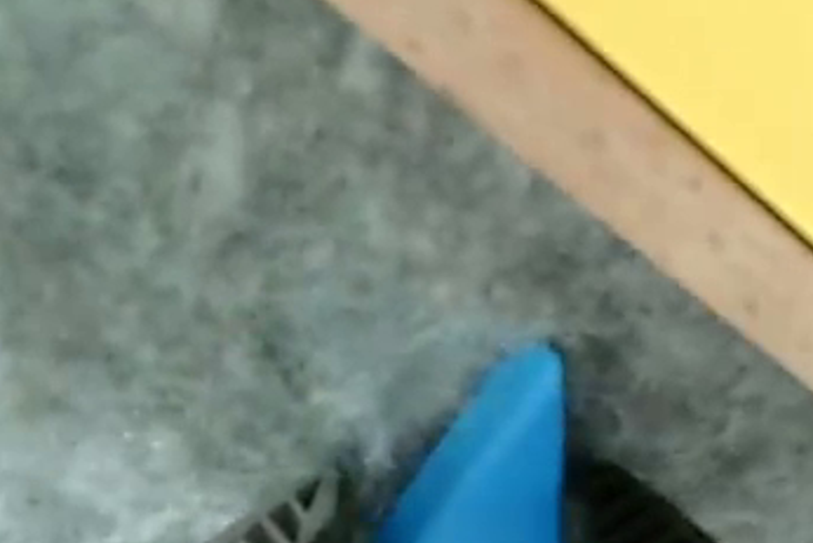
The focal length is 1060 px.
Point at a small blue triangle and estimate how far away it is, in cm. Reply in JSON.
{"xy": [480, 525], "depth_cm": 11.3}
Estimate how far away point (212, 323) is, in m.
0.107
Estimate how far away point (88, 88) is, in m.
0.094
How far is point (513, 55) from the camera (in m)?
0.085
